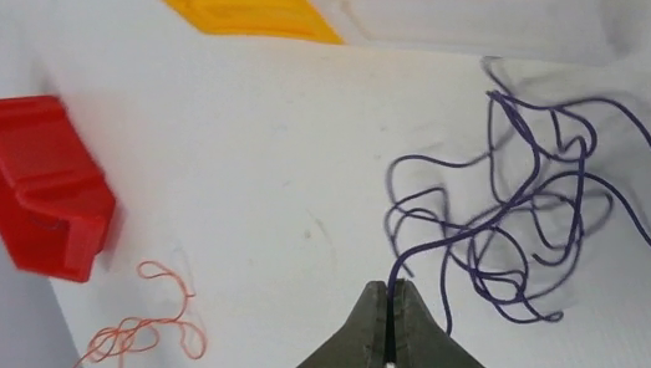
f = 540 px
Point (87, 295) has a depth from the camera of 0.704 m.
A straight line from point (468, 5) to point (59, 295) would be 0.768 m long.
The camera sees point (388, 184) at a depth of 0.297 m.
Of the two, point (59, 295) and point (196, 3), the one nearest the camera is point (196, 3).
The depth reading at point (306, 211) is 0.354 m.
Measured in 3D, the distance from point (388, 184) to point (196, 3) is 0.146 m.
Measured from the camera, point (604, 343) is 0.221 m away.
